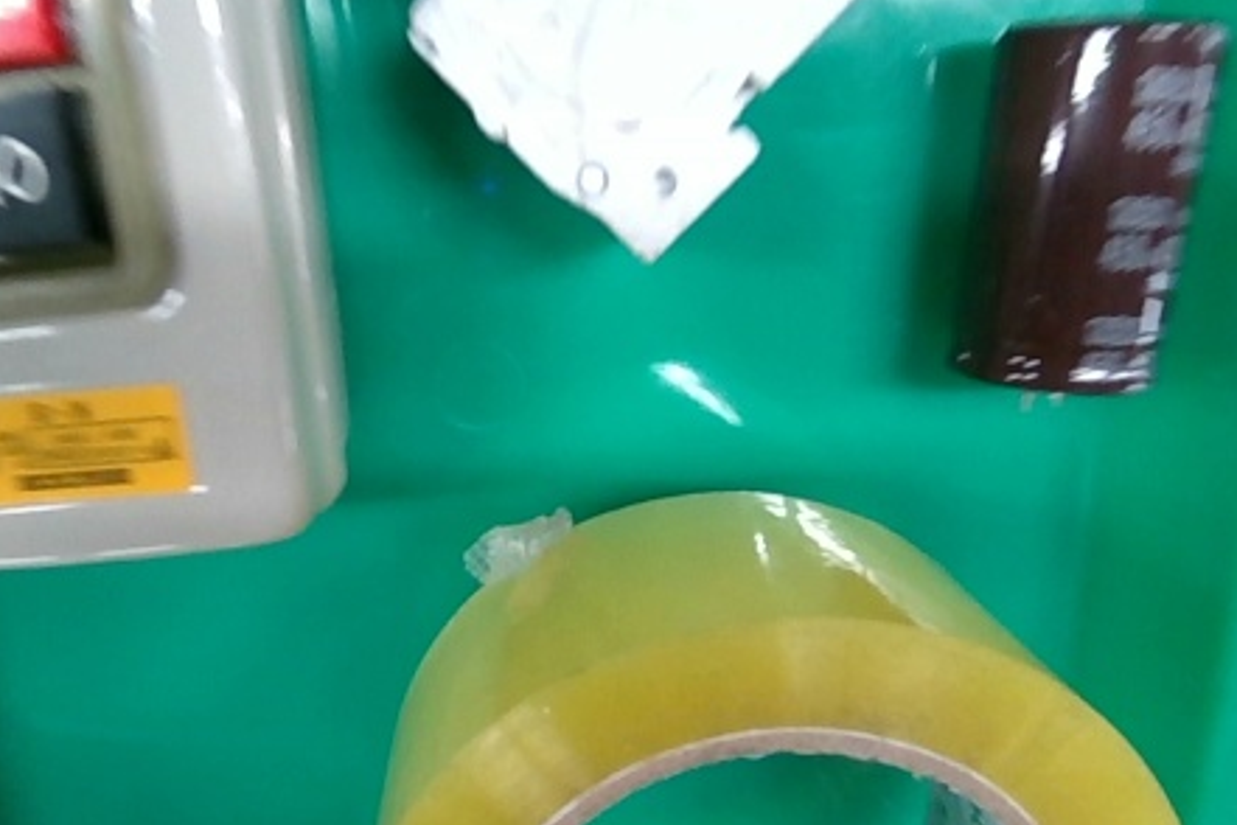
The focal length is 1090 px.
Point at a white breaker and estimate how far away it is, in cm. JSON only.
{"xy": [654, 9], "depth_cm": 13.4}
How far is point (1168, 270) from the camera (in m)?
0.154
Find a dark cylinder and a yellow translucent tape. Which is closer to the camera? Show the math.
Dark cylinder: pixel (1089, 206), depth: about 15.1 cm
Yellow translucent tape: pixel (711, 655), depth: about 12.4 cm
Comparison: 12.4 < 15.1
Closer to the camera: yellow translucent tape
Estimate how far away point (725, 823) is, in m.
0.214
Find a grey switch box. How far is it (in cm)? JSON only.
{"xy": [37, 206], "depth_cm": 12.4}
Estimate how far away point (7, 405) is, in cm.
13.3
